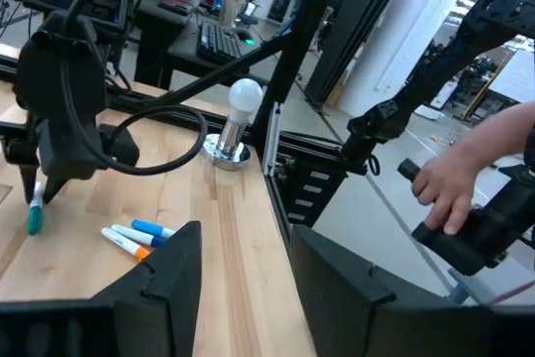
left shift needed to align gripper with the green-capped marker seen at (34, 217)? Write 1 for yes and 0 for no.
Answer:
1
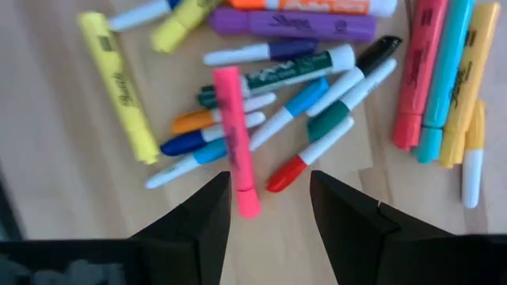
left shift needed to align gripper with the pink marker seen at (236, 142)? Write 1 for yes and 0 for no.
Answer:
1
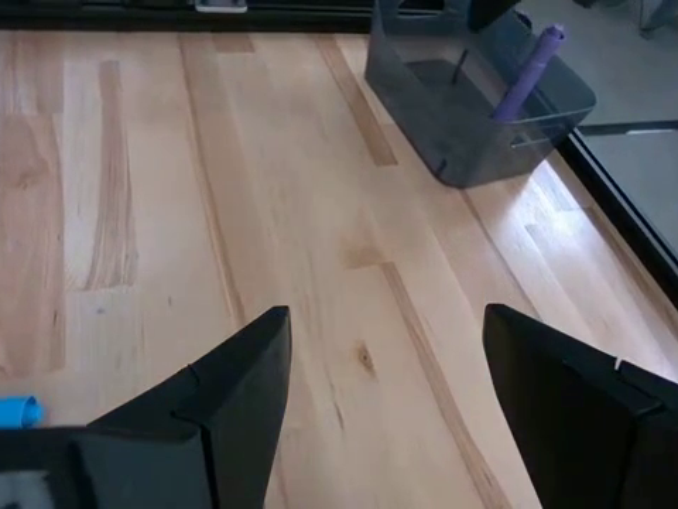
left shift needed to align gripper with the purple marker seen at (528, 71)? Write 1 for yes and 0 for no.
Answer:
0
